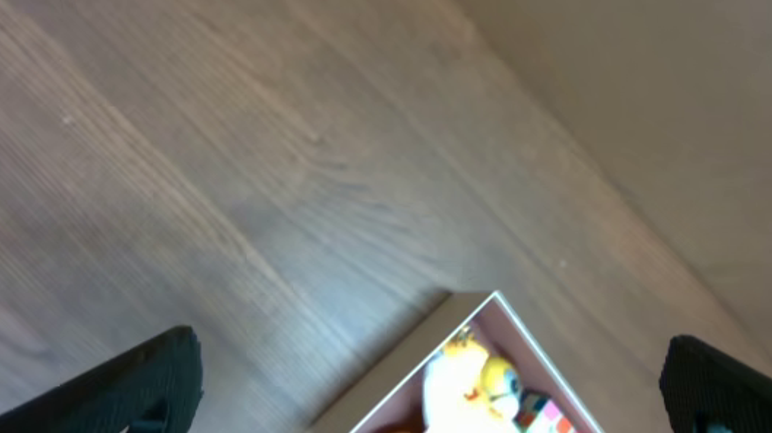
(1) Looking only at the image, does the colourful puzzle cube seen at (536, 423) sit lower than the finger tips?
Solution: yes
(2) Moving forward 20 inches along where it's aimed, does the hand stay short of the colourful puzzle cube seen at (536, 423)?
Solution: no
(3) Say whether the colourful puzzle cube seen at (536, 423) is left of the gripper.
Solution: no
